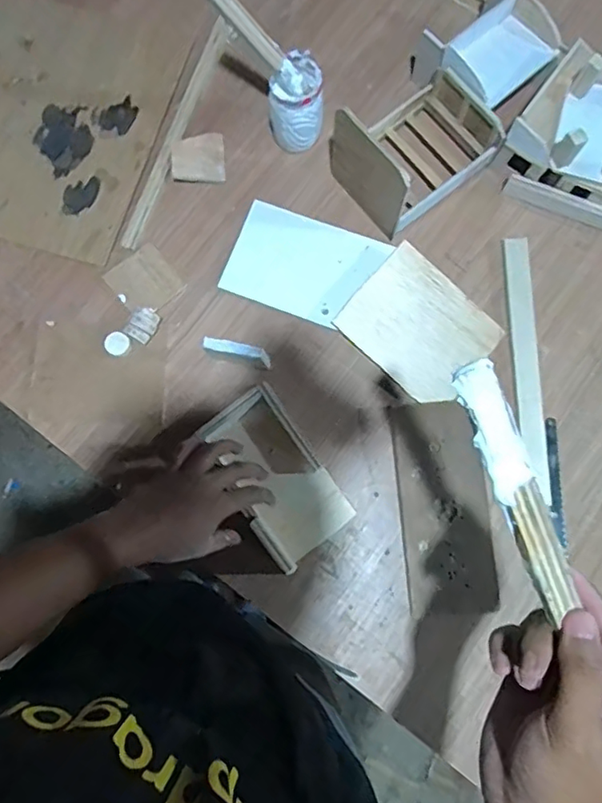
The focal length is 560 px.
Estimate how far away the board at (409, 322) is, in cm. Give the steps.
Endpoints: (347, 302), (454, 399)
Actual size ≈ 16.9 cm
Apparent size = sqrt((454 - 347)^2 + (399 - 302)^2) = 144 px
Distance = focal length * actual size / apparent size = 560 * 16.9 / 144 = 65.7 cm
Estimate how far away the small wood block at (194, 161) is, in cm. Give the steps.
Endpoints: (170, 160), (225, 160)
Actual size ≈ 6.9 cm
Apparent size = 225 - 170 = 55 px
Distance = focal length * actual size / apparent size = 560 * 6.9 / 55 = 70.3 cm
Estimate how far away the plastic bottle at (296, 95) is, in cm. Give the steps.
Endpoints: (294, 49), (294, 153)
Actual size ≈ 12.4 cm
Apparent size = 153 - 49 = 104 px
Distance = focal length * actual size / apparent size = 560 * 12.4 / 104 = 66.8 cm
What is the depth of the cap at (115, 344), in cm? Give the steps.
Endpoints: (103, 344), (130, 344)
Actual size ≈ 3.2 cm
Apparent size = 130 - 103 = 27 px
Distance = focal length * actual size / apparent size = 560 * 3.2 / 27 = 66.4 cm
